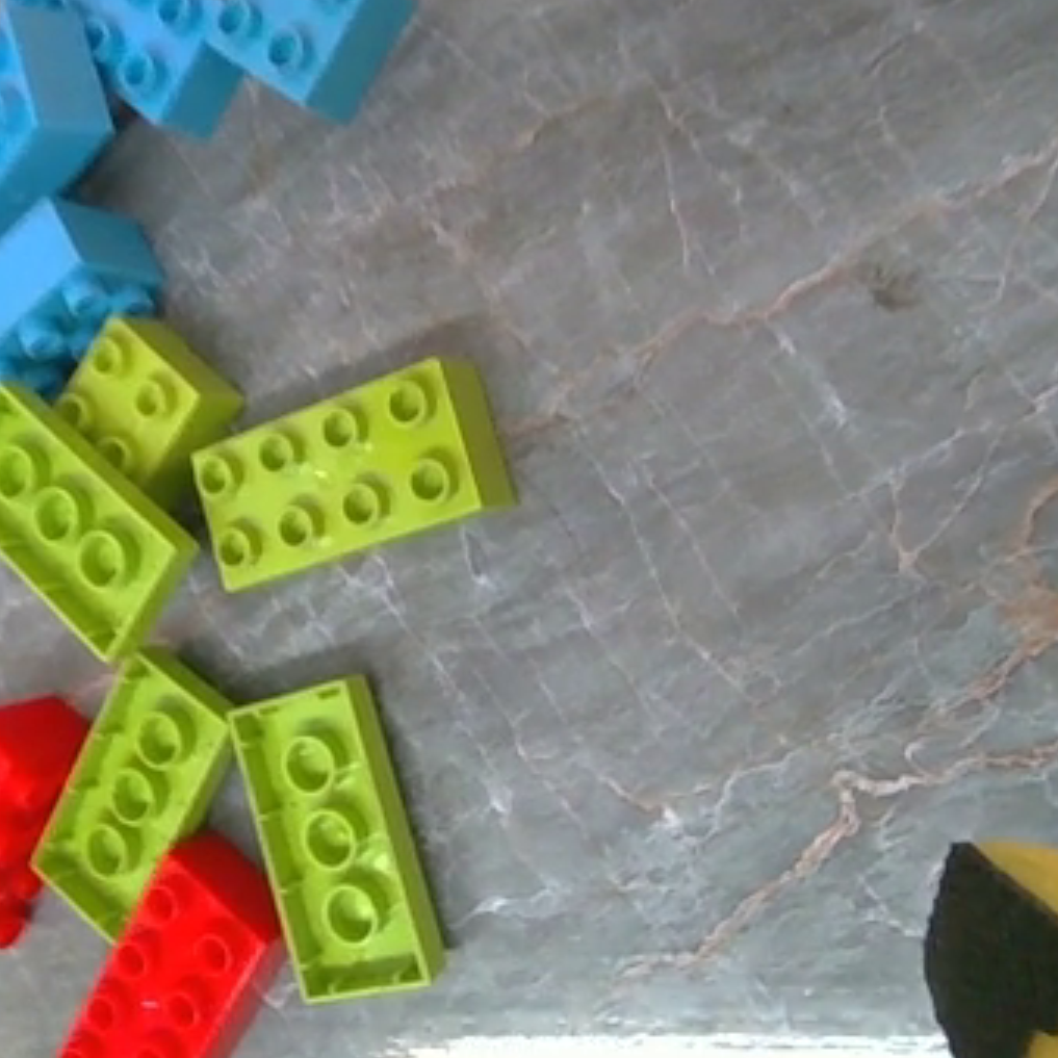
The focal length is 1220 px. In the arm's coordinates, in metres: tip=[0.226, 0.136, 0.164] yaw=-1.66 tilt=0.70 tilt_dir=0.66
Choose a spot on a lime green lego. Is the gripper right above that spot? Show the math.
Lime green lego: pixel (39, 494)
Where the gripper would land: (791, 652)
Offset right in the image ≈ -0.155 m
Offset up in the image ≈ 0.030 m
Image right, in the arm's axes = (cos(yaw), sin(yaw)) = (cos(-1.66), sin(-1.66)) = (-0.089, -0.996)
Image up, in the arm's axes = (-sin(yaw), cos(yaw)) = (0.996, -0.089)
Move = offset right · image right + offset up · image up = -0.155 · (-0.089, -0.996) + 0.030 · (0.996, -0.089) = (0.044, 0.152) m
Goal = tip + move = (0.226, 0.136) + (0.044, 0.152) = (0.270, 0.288) m
Distance to move = √(0.044² + 0.152²) = 0.158 m
Lined up (within 0.02 m)? 0.158 ≥ 0.02, so no
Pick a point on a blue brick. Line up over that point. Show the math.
Blue brick: pixel (73, 263)
Where the gripper would land: (791, 652)
Offset right in the image ≈ -0.145 m
Offset up in the image ≈ 0.081 m
Image right, in the arm's axes = (cos(yaw), sin(yaw)) = (cos(-1.66), sin(-1.66)) = (-0.089, -0.996)
Image up, in the arm's axes = (-sin(yaw), cos(yaw)) = (0.996, -0.089)
Move = offset right · image right + offset up · image up = -0.145 · (-0.089, -0.996) + 0.081 · (0.996, -0.089) = (0.094, 0.137) m
Goal = tip + move = (0.226, 0.136) + (0.094, 0.137) = (0.320, 0.273) m
Distance to move = √(0.094² + 0.137²) = 0.166 m
Lined up already (within 0.02 m)? 0.166 ≥ 0.02, so no
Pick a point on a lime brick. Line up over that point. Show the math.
Lime brick: pixel (338, 841)
Where the gripper would land: (791, 652)
Offset right in the image ≈ -0.093 m
Offset up in the image ≈ -0.044 m
Image right, in the arm's axes = (cos(yaw), sin(yaw)) = (cos(-1.66), sin(-1.66)) = (-0.089, -0.996)
Image up, in the arm's axes = (-sin(yaw), cos(yaw)) = (0.996, -0.089)
Move = offset right · image right + offset up · image up = -0.093 · (-0.089, -0.996) + (-0.044) · (0.996, -0.089) = (-0.036, 0.097) m
Goal = tip + move = (0.226, 0.136) + (-0.036, 0.097) = (0.190, 0.233) m
Distance to move = √((-0.036)² + 0.097²) = 0.103 m
Lined up already (within 0.02 m)? 0.103 ≥ 0.02, so no
